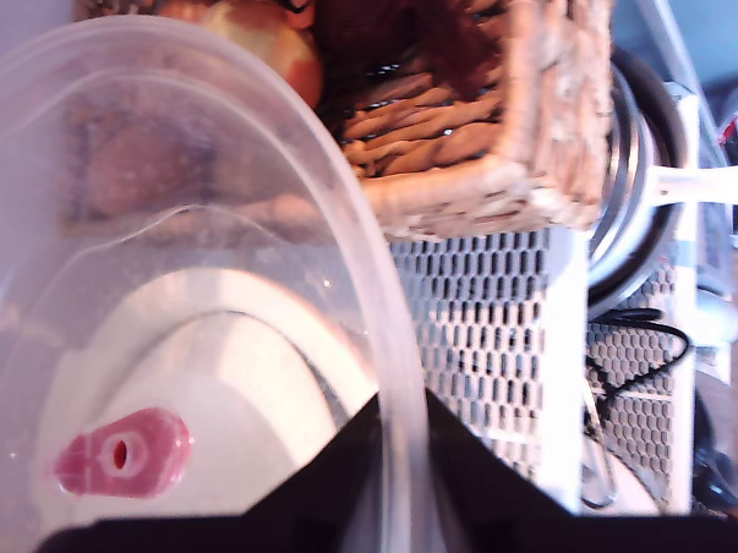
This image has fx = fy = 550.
Tell me which of the surface at [394, 75] and the surface at [559, 118] sits nearer to the lens.
=> the surface at [559, 118]
Kindly provide the distance between the surface at [717, 228] and the surface at [367, 510].
=> I get 69.3 cm.
If I'm looking through this camera, how far away is the surface at [480, 392]?
=> I'd say 27.4 cm.
How far is the surface at [717, 228] from me, looking through this camera?
=> Depth: 64.3 cm.
Distance of the surface at [320, 32] from the lens?
=> 25.8 cm, roughly.
Could you figure out which of the surface at [367, 510] and the surface at [556, 137] is farther away?
=> The surface at [556, 137] is the farther one.
how far away is the surface at [394, 75] from the surface at [556, 137]
=> About 13.2 cm, straight-line.
